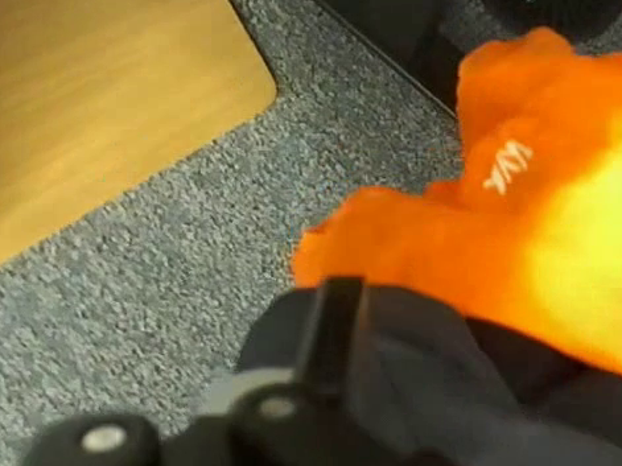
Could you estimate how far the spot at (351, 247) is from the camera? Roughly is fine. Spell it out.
Four hundred ninety-four millimetres
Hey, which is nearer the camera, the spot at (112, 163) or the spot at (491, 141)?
The spot at (491, 141)
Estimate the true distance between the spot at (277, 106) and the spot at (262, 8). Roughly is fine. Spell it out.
One hundred twenty-seven millimetres
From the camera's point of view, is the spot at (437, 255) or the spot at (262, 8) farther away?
The spot at (262, 8)
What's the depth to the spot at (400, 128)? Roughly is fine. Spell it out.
One thousand two hundred seven millimetres
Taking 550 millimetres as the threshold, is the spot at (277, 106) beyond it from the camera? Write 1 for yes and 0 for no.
1
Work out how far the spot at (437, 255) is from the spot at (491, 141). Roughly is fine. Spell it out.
Seventy-nine millimetres
